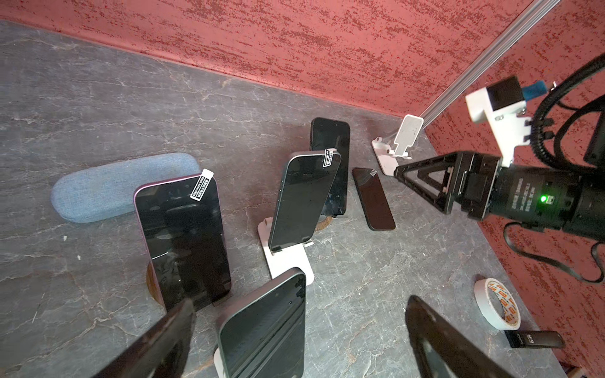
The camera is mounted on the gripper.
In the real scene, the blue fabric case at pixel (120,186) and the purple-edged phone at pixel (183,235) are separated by 14 centimeters, point to point.
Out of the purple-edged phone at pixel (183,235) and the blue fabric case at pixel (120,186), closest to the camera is the purple-edged phone.
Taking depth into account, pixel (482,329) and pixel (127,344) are 60 centimeters apart.
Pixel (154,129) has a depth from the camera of 37 centimeters.
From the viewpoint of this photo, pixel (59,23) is 40 centimeters away.
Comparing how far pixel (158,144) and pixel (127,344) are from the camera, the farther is pixel (158,144).
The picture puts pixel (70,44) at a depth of 39 centimeters.
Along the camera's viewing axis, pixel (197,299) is 24 centimeters out.
